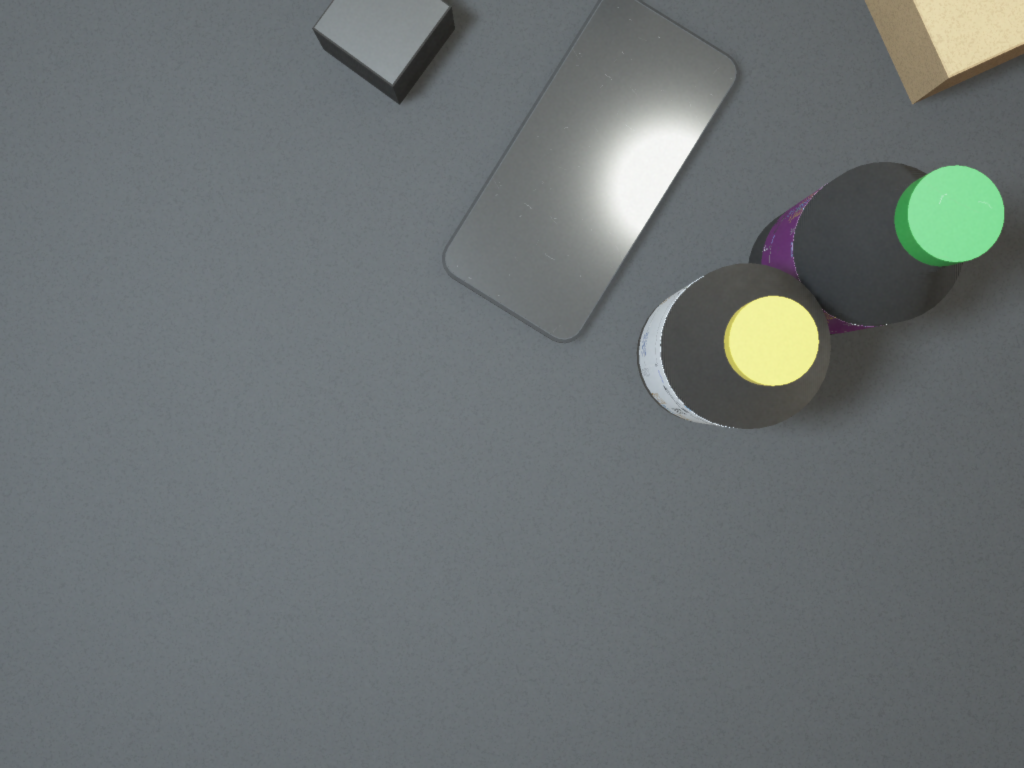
viewer distance to the phone at (x=590, y=167) (inches) ... 28.0
viewer distance to the block at (x=386, y=39) (inches) ... 26.6
viewer distance to the spot at (x=241, y=594) (inches) ... 28.2
viewer distance to the bottle at (x=883, y=240) (inches) ... 20.6
viewer distance to the spot at (x=269, y=250) (inches) ... 28.3
